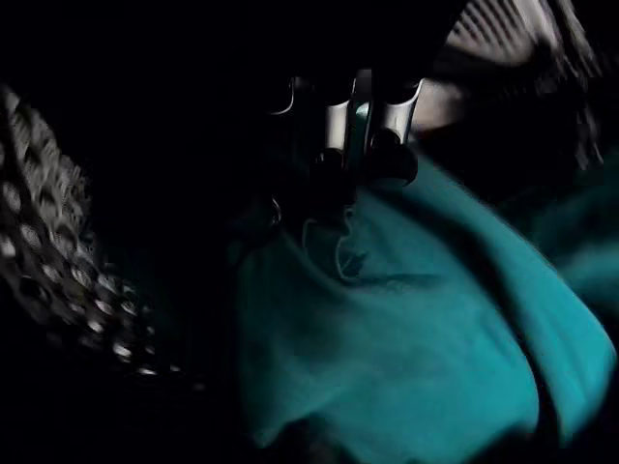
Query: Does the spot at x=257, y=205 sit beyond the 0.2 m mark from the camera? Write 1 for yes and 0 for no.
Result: 0
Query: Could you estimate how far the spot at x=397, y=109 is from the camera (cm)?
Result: Approximately 9.4 cm
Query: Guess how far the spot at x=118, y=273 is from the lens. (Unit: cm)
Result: Approximately 13.4 cm
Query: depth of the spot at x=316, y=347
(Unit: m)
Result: Approximately 0.088 m
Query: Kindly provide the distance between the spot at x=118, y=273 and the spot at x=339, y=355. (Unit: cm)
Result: Approximately 10.4 cm
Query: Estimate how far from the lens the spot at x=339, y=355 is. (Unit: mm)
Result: Approximately 88 mm
